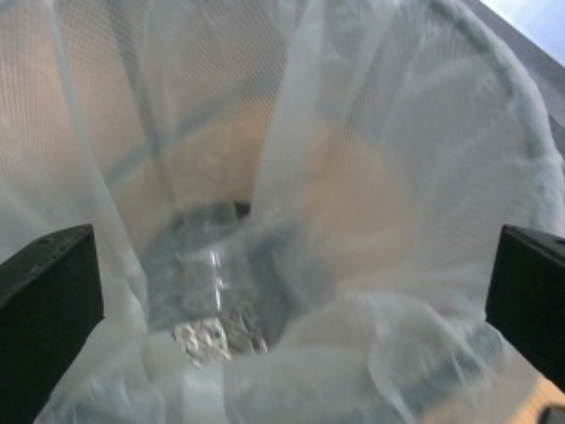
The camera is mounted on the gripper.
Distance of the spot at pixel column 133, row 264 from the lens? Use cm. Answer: 31.8 centimetres
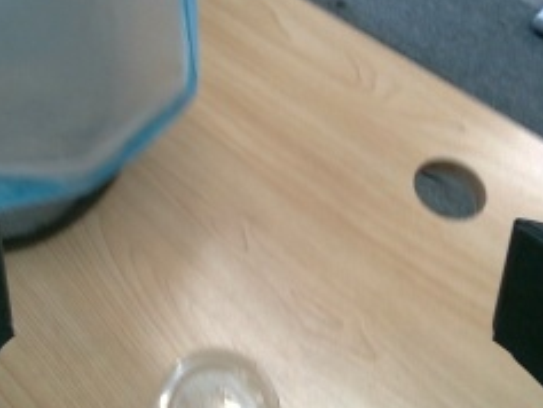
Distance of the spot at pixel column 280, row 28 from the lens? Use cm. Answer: 42.5 centimetres
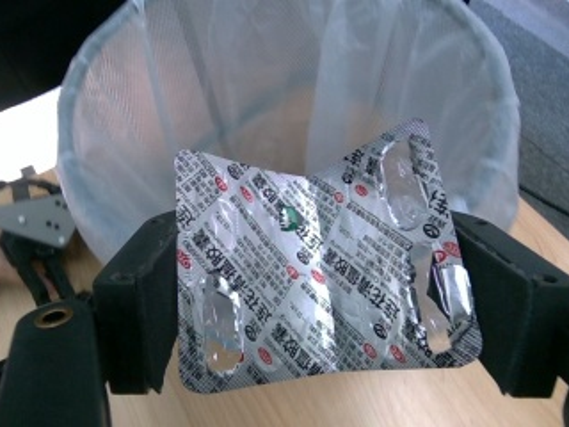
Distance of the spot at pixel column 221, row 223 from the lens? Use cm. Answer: 8.5 centimetres
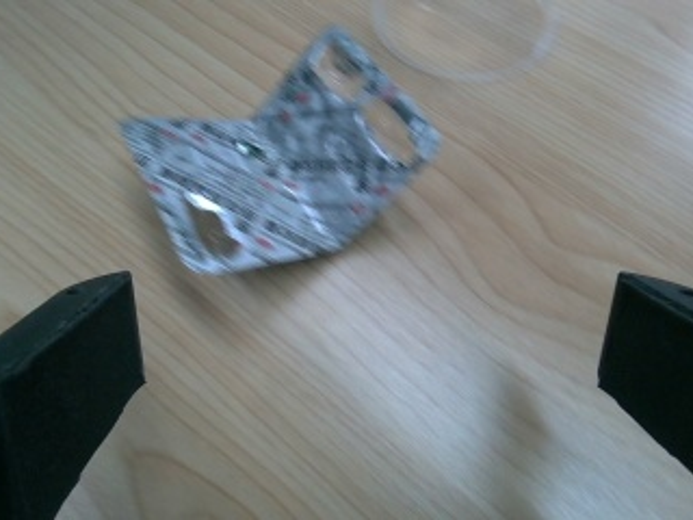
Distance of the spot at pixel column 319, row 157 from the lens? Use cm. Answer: 14.0 centimetres
